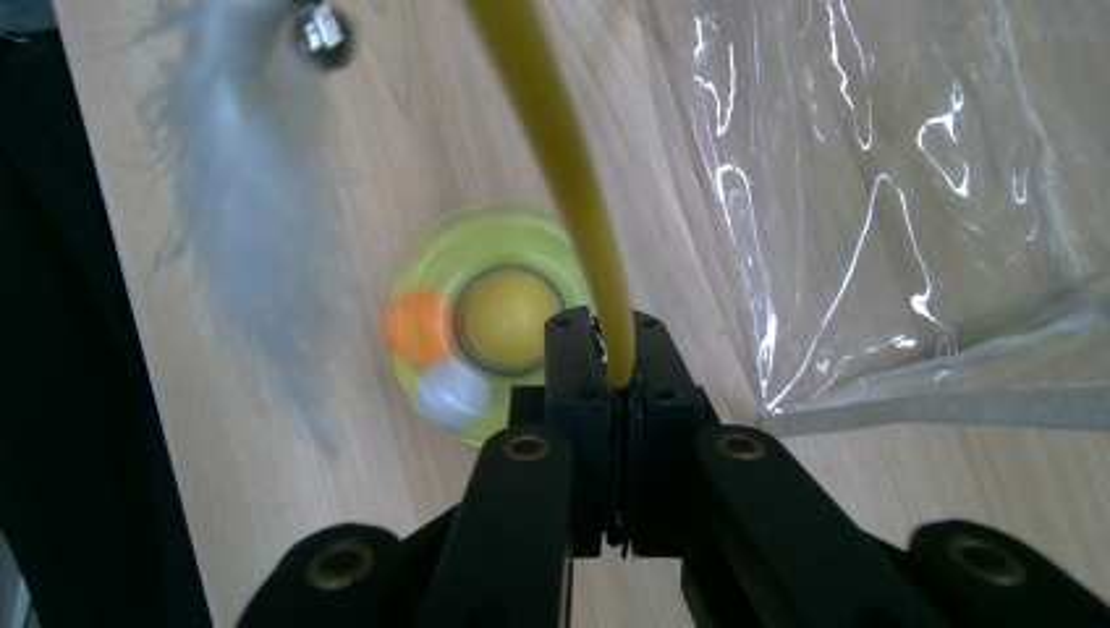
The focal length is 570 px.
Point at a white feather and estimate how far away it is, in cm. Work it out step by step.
Position in the image: (242, 119)
Edges: (177, 237), (338, 215)
Size in pixels = sqrt((338 - 177)^2 + (237 - 215)^2) = 162 px
Real size ≈ 6.6 cm
Distance from the camera = focal length * real size / size in pixels = 570 * 6.6 / 162 = 23.2 cm
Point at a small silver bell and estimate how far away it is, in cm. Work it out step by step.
Position in the image: (320, 32)
Edges: (297, 35), (349, 35)
Size in pixels = 349 - 297 = 52 px
Real size ≈ 2.2 cm
Distance from the camera = focal length * real size / size in pixels = 570 * 2.2 / 52 = 24.1 cm
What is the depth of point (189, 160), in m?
0.239
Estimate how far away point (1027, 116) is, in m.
0.299
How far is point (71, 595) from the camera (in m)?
0.227
